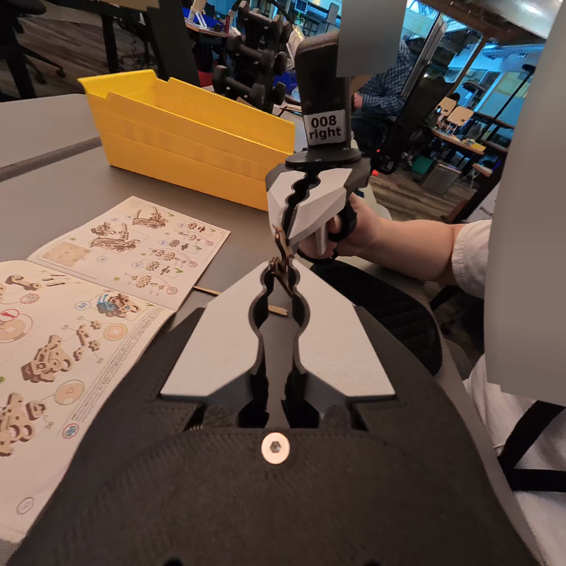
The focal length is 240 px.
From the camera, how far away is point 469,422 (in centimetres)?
24.3

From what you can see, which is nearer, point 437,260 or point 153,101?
point 437,260

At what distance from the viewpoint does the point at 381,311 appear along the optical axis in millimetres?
290

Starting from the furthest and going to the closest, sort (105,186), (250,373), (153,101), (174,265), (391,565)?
1. (153,101)
2. (105,186)
3. (174,265)
4. (250,373)
5. (391,565)

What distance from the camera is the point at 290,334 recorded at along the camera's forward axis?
9.84 inches

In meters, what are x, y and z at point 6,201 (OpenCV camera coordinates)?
(-0.298, -0.088, 0.256)

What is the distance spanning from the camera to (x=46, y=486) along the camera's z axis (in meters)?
0.128

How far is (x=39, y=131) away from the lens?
371mm

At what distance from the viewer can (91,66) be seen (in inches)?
118.13

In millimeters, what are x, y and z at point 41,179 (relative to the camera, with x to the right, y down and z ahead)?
(-302, -130, 297)

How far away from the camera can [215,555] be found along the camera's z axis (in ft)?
0.124

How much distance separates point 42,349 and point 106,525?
0.182 metres

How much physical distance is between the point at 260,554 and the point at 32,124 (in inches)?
23.54

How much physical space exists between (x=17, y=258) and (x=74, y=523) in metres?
0.276

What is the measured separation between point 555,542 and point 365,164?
1.082 feet

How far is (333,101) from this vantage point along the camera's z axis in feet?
0.699

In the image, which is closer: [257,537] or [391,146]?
[257,537]
